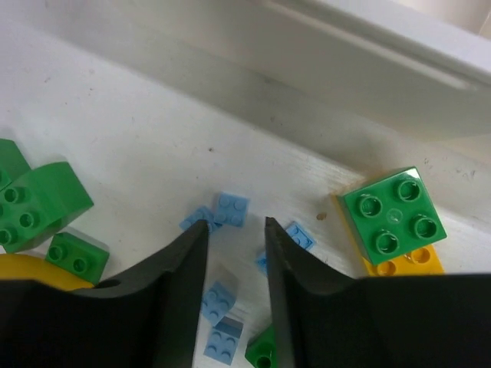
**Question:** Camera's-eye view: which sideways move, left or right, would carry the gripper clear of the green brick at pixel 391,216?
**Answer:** left

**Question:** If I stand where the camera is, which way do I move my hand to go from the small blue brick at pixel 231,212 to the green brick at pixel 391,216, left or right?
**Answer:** right

